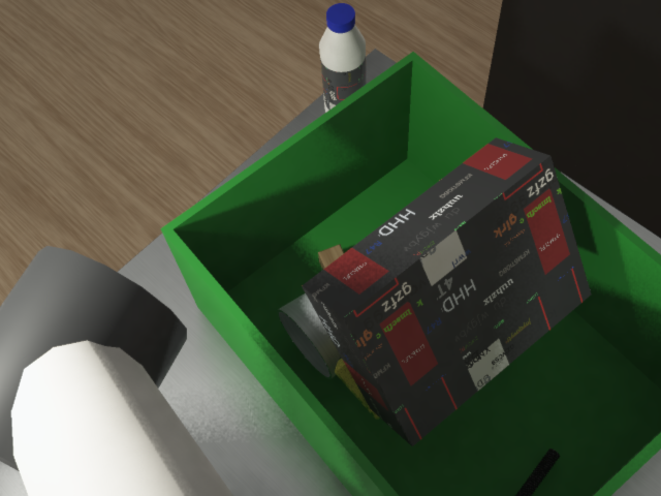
Query: How far back from the lens is the box at 452,286?
Result: 612mm
Query: what is distance of the surface at 480,182 to the camera
Result: 627mm
Query: depth from camera for the bottle at 342,56
Result: 868mm
Query: How far is the surface at 578,336 from me, looking through this camera?
Result: 822mm
Query: Depth to the surface at 568,400, please.
Result: 792mm
Query: How far is the surface at 382,422 from the surface at 578,336?
Result: 215mm
Query: From this vantage point, how far off is the surface at 466,481?
Result: 760mm
